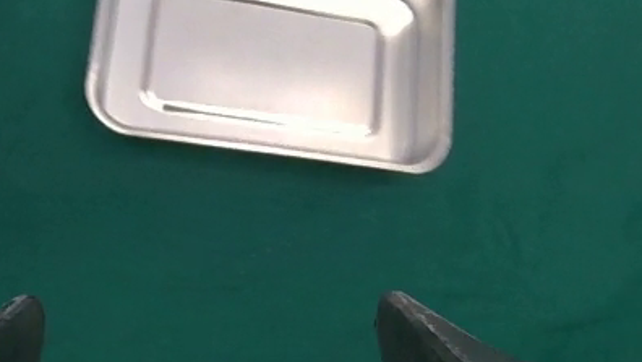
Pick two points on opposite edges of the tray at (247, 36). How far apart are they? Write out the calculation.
True size ~ 24.6 cm
Edges: (96, 13), (451, 63)
Size in the image = sqrt((451 - 96)**2 + (63 - 13)**2) = 359 px
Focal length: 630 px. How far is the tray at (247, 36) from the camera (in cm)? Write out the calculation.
Distance from the camera = focal length * true size / size in the image = 630 * 24.6 / 359 = 43.2 cm
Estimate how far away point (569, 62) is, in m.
0.508
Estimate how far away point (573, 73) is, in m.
0.507
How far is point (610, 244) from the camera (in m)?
0.482
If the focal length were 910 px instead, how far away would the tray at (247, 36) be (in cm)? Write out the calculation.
Distance from the camera = focal length * true size / size in the image = 910 * 24.6 / 359 = 62.4 cm
